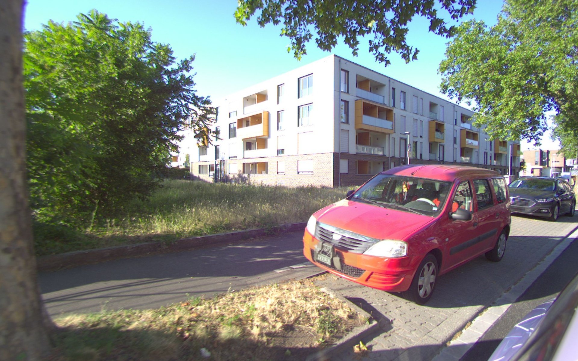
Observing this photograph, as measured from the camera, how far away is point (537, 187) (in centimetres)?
1075

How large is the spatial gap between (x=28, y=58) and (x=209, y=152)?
49.2 m

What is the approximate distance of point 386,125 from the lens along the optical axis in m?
33.7

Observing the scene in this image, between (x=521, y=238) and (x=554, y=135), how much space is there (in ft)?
231

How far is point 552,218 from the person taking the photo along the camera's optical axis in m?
10.3

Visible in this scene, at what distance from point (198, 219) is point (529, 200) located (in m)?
11.1

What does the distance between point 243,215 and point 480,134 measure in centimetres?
6283

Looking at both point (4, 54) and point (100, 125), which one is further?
point (100, 125)

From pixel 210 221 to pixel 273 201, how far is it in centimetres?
365

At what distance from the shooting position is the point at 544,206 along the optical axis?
1009 centimetres

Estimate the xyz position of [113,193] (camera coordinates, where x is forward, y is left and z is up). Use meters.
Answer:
(10.37, 5.96, -0.55)

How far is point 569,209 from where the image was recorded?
12.6m

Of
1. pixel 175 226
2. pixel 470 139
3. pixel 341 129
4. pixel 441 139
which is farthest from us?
pixel 470 139

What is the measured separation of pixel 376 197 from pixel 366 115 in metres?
28.2

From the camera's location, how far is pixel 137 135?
8436 mm

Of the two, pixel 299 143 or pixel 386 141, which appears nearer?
pixel 299 143

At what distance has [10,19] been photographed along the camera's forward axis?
1469 mm

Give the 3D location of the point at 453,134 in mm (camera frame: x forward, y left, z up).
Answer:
(48195, -27218, 6695)

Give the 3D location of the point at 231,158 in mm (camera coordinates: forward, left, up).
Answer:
(44204, 7981, 2576)

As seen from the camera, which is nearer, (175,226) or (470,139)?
(175,226)

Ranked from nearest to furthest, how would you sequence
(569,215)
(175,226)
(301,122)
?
(175,226)
(569,215)
(301,122)

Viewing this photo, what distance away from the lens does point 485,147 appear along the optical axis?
58062 mm

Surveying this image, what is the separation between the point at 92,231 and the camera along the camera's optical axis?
6488 mm
